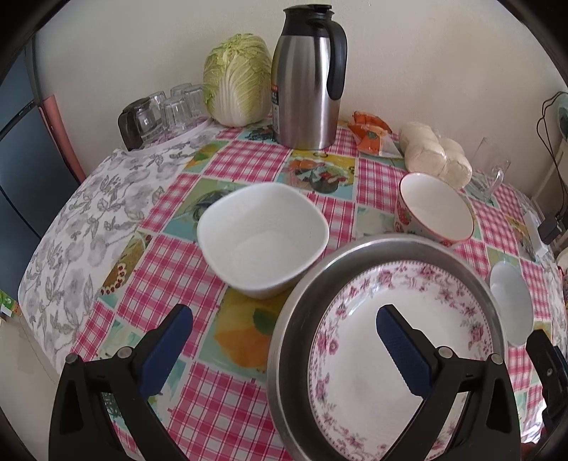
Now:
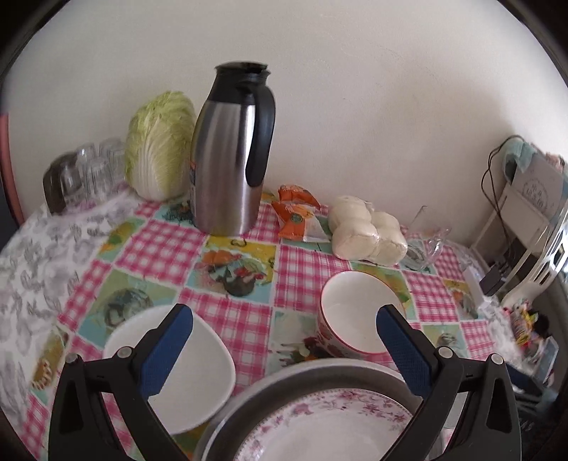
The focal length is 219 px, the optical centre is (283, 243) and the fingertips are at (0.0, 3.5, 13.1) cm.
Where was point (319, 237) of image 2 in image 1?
[393, 153]
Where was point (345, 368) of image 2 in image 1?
[424, 245]
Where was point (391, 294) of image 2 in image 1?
[461, 198]
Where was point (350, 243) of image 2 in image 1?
[421, 158]
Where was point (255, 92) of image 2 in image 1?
[326, 25]
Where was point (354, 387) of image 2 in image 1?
[432, 264]
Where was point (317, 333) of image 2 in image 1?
[396, 224]
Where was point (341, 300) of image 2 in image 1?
[418, 193]
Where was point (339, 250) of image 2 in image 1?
[411, 164]
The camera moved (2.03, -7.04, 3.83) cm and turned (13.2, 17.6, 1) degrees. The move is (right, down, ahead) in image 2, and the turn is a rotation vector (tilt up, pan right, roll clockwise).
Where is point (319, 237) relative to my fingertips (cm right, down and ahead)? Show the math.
In image 1: (393, 153)
Lens distortion: too large to triangulate
Depth ≈ 37.6 cm
Right of the camera = (x - centre x) × depth / focal length = (319 - 283) × 37.6 / 219 = 6.2 cm
Down from the camera = (y - centre y) × depth / focal length = (237 - 243) × 37.6 / 219 = -1.0 cm
From the fingertips = (right, down, depth) - fingertips = (6.2, -1.0, 37.6) - (0.0, 3.5, 13.1) = (6.2, -4.5, 24.5) cm
Between the fingers? no
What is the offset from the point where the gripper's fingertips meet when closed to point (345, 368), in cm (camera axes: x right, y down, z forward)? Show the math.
In image 1: (424, 245)
Lens distortion: too large to triangulate
Depth ≈ 17.4 cm
Right of the camera ≈ 5.8 cm
Down from the camera ≈ 11.6 cm
From the fingertips = (right, down, depth) - fingertips = (5.8, 11.6, 17.4) - (0.0, 3.5, 13.1) = (5.8, 8.1, 4.3) cm
Between the fingers? no
